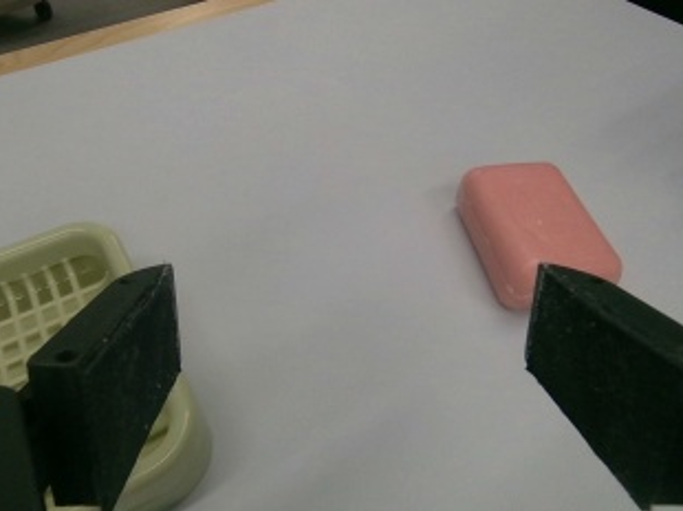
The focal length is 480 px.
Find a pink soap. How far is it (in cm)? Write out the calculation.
Position in the image: (529, 225)
Edge pixels: (478, 255), (584, 207)
Apparent span = √((584 − 478)² + (255 − 207)²) = 116 px
Actual span ≈ 5.6 cm
Distance from the camera = focal length × actual span ÷ apparent span = 480 × 5.6 ÷ 116 = 23.2 cm
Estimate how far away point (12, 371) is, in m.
0.189
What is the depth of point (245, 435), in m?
0.190
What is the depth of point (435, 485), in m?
0.179
